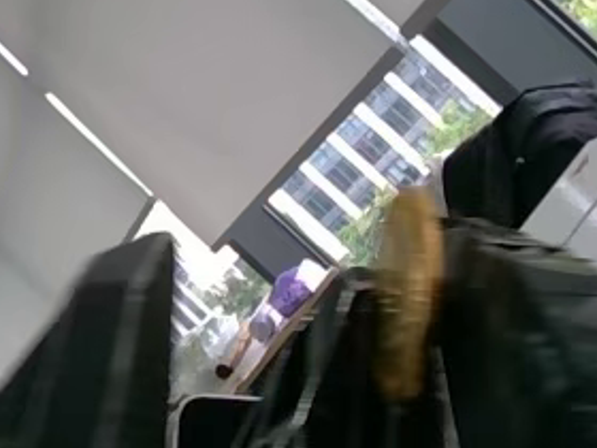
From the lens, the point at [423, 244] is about 0.094 metres away.
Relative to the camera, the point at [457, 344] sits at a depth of 0.088 metres.
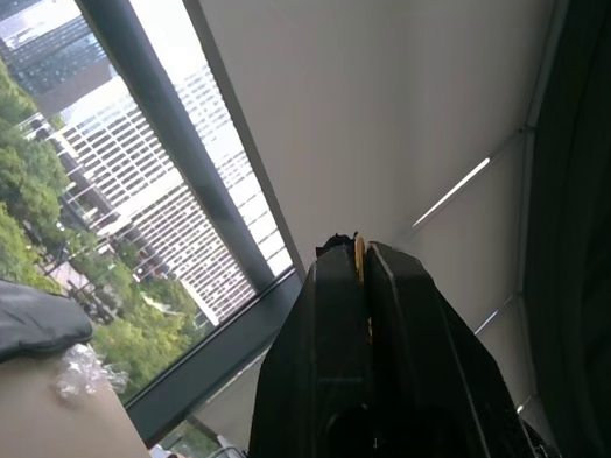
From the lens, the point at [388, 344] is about 0.067 metres away.
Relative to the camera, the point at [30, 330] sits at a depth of 0.688 metres.
